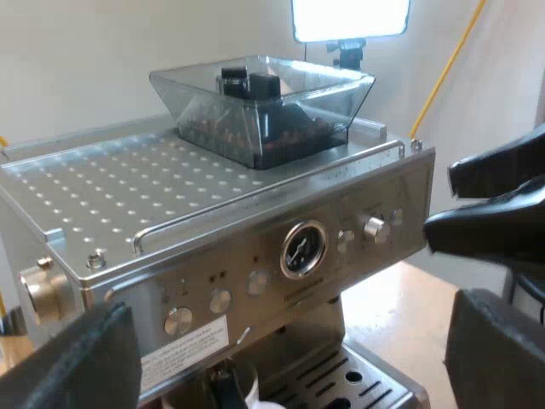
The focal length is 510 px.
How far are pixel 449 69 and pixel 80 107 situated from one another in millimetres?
806

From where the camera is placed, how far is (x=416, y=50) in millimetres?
1216

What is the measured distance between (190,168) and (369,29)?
2.494ft

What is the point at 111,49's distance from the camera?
836mm

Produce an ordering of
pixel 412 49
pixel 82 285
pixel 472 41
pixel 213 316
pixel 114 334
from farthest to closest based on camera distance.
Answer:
pixel 412 49 > pixel 472 41 > pixel 213 316 > pixel 82 285 > pixel 114 334

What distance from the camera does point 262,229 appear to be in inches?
13.09

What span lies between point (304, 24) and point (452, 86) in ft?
1.360

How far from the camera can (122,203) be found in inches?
13.77

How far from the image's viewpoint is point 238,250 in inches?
12.72

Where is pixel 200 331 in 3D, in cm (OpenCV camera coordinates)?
(-4.9, 7.1, 32.4)

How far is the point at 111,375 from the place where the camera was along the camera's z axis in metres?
0.102

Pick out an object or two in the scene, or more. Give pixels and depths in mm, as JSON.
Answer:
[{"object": "label", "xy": [183, 352], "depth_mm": 322}, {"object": "gauge", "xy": [303, 249], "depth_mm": 368}]

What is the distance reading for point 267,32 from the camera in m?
1.009

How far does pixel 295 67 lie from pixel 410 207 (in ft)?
0.648

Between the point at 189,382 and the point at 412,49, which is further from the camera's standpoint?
the point at 412,49

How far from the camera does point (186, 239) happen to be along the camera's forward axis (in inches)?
11.77

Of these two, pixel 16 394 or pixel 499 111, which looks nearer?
pixel 16 394

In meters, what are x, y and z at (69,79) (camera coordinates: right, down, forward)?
(-0.329, -0.216, 0.815)
